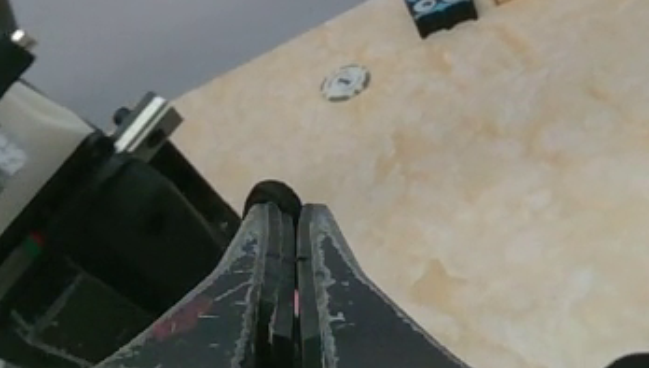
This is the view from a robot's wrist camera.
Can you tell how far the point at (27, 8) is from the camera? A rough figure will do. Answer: 69 cm
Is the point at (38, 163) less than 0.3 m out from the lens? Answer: yes
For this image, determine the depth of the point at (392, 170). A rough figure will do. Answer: 54 cm
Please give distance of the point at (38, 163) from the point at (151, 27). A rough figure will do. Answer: 57 cm
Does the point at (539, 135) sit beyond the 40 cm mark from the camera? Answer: yes
